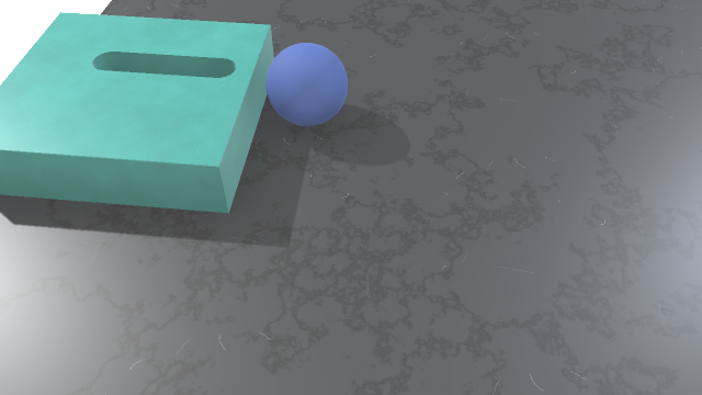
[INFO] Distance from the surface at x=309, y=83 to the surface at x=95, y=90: 16.5 cm
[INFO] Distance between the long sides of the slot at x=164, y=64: 2.7 cm
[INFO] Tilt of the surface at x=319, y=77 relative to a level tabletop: 47°
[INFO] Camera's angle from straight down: 43°
